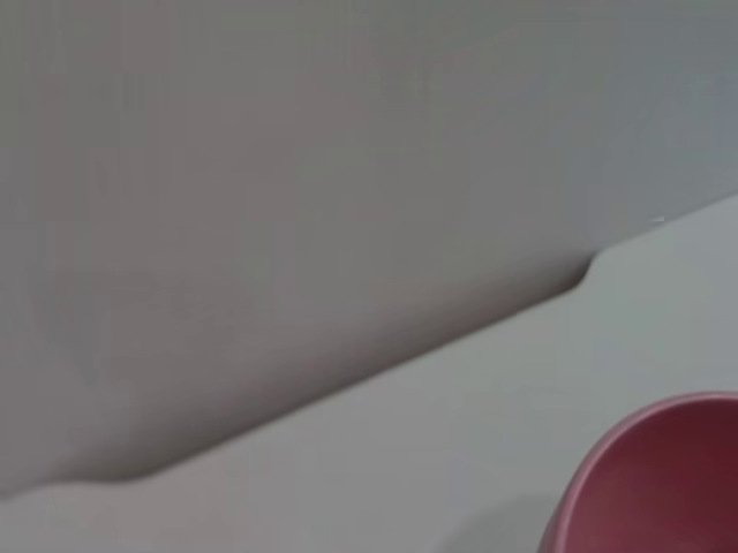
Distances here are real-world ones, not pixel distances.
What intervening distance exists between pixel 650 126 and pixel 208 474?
1.171 feet

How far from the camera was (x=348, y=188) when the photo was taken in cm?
37.1

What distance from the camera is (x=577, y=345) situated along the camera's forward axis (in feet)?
1.49

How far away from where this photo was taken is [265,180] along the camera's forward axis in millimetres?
341

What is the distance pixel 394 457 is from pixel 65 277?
19.4 cm

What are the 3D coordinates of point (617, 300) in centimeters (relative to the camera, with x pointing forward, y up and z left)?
(48.8, -1.4, -17.7)

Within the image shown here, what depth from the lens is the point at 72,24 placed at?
0.26 metres

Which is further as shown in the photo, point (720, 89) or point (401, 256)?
point (720, 89)

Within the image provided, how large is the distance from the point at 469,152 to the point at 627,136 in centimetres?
13.3

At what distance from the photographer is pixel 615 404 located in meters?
0.42

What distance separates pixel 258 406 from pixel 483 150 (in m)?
0.20

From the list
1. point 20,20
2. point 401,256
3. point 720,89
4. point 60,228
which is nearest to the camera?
point 20,20

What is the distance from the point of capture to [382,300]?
438 millimetres

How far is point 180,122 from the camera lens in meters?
0.30

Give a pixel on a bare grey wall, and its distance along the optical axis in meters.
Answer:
[288,138], 0.334 meters

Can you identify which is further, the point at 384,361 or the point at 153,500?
the point at 384,361

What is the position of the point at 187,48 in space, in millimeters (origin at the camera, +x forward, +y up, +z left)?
(284, 93, 70)

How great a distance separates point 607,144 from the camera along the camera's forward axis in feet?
1.51
